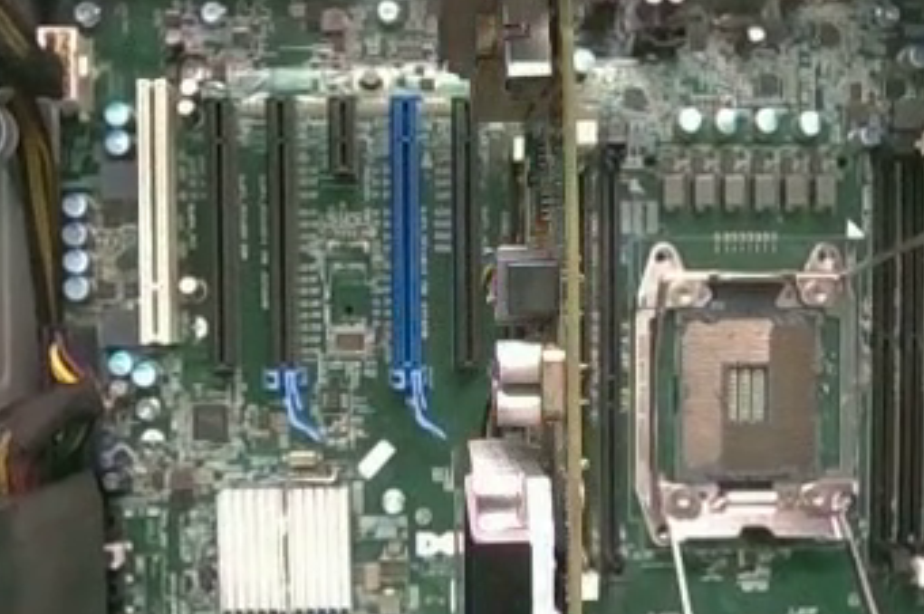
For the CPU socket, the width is 74 millimetres.
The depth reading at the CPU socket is 365 millimetres.
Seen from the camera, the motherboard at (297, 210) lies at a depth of 358 millimetres.
